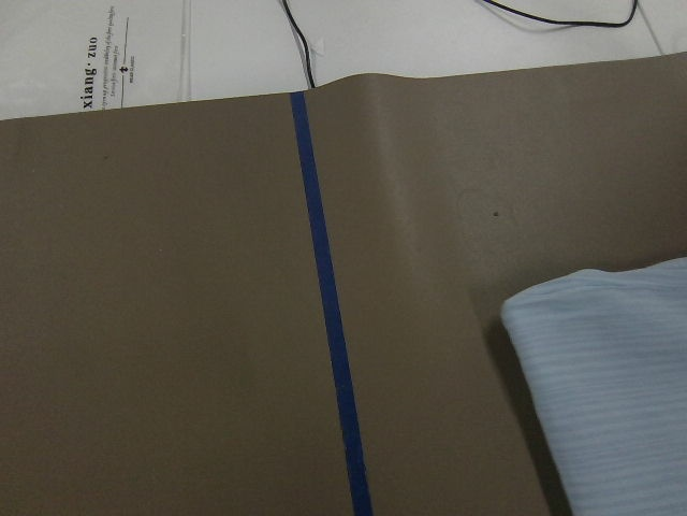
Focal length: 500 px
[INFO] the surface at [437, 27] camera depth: 54.1 cm
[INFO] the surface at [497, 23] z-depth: 55.0 cm
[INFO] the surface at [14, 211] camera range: 32.1 cm
